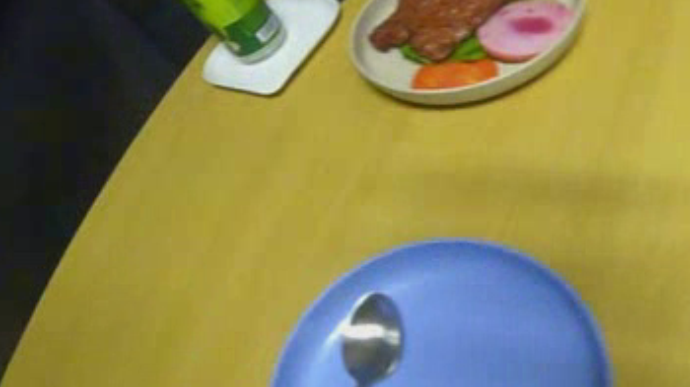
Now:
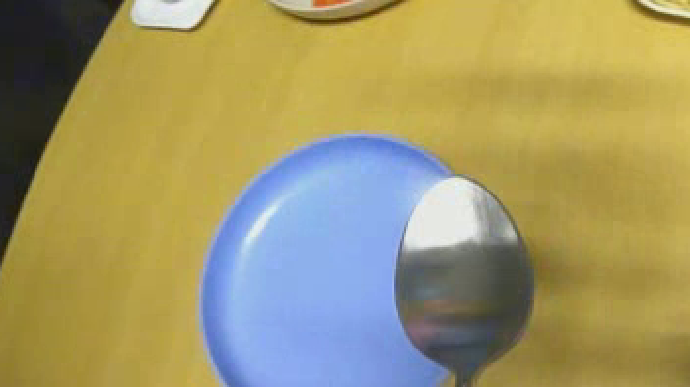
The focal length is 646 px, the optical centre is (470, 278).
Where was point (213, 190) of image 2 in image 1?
[286, 275]
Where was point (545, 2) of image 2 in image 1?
[666, 108]
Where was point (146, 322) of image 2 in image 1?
out of view
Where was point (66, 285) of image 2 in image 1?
[103, 353]
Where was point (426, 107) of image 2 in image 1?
[537, 211]
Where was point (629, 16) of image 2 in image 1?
out of view
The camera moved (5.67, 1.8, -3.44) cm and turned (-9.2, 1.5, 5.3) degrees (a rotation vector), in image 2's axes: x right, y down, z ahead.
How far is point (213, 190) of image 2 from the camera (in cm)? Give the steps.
Same point in image 1: (286, 275)
Lens distortion: too large to triangulate
Estimated depth ≈ 49.3 cm
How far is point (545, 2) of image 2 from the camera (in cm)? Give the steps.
Same point in image 1: (666, 108)
Lens distortion: too large to triangulate
Estimated depth ≈ 43.9 cm
